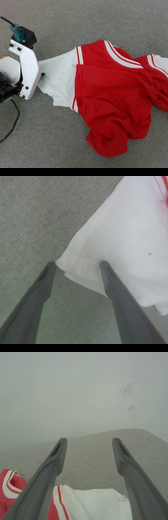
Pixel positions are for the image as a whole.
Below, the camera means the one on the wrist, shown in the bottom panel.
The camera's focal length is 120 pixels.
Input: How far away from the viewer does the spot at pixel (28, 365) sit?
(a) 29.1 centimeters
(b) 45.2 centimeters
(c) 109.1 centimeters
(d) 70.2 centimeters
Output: b
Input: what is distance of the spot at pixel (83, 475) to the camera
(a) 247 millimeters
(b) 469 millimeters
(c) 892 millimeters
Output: a
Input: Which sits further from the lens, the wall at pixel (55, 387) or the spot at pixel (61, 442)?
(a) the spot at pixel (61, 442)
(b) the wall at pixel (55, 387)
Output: b
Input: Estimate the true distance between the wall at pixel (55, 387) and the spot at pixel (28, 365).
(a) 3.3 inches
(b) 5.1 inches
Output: b
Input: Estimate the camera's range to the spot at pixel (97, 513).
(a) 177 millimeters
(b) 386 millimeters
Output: a
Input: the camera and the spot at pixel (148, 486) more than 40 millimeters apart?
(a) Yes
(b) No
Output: a
